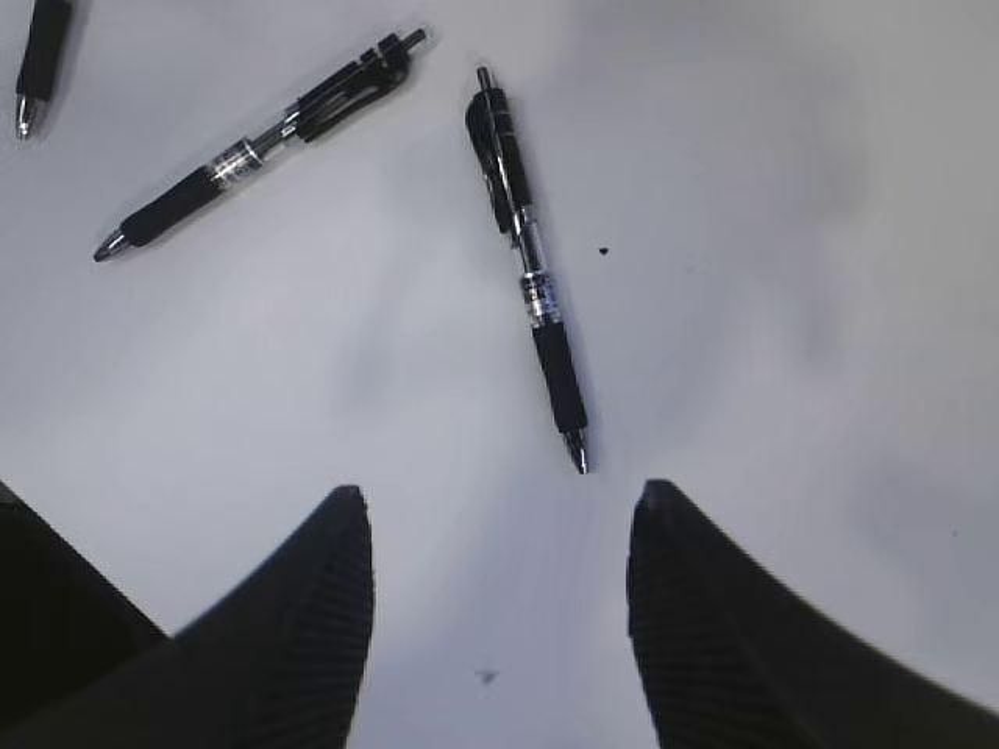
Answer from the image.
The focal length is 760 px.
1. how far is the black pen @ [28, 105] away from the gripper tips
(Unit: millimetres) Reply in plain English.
approx 268 millimeters
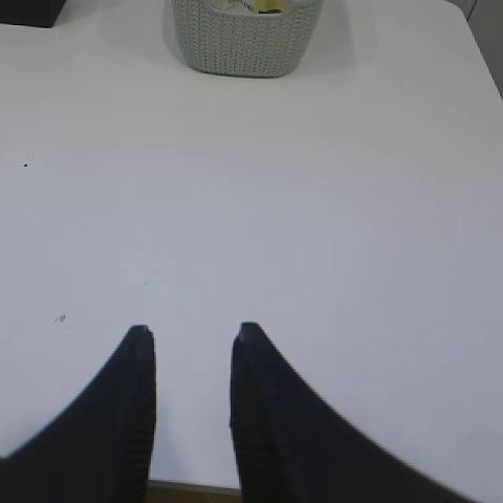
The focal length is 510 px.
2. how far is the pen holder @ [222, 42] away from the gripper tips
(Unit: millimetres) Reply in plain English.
approx 443 millimeters
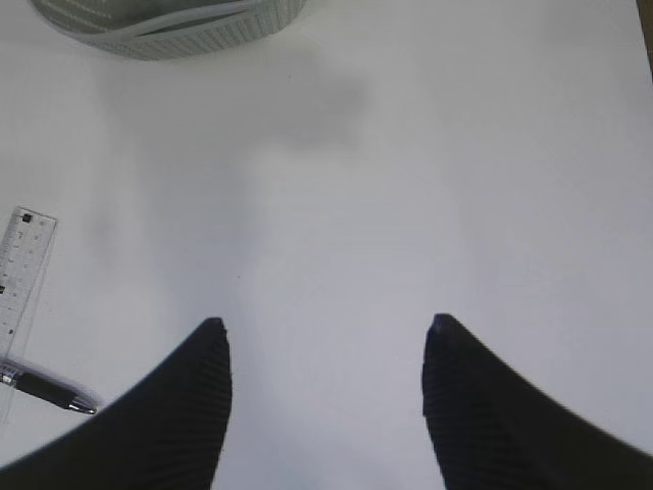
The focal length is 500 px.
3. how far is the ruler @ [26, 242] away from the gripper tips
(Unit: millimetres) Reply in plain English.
approx 296 millimeters
